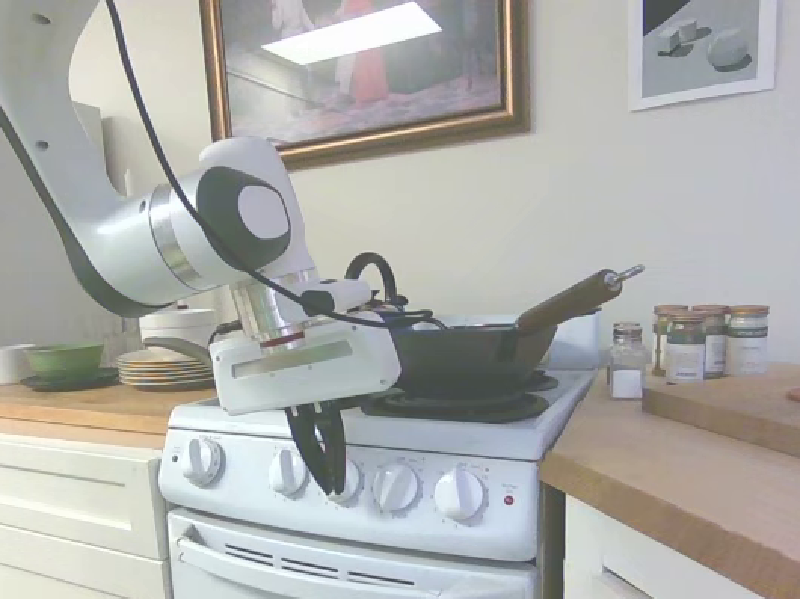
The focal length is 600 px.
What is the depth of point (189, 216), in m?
0.451
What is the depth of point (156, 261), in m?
0.473
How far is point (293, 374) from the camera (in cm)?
58.6
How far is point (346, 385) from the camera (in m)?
0.563
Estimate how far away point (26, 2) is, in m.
0.379
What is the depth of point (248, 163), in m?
0.523
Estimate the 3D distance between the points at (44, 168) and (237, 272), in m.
0.167
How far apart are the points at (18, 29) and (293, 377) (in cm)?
34.2
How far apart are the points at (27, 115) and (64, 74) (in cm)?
4.5
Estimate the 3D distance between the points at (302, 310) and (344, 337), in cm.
4.6
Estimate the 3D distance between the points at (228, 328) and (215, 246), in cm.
17.9
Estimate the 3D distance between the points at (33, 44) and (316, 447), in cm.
40.3
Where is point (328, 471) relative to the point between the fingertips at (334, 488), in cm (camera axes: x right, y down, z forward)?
-0.6, -2.0, -1.5
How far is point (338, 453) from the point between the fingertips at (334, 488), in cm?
4.0
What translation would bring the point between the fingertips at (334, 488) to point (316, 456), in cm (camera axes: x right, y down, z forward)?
-1.8, -3.5, -1.3
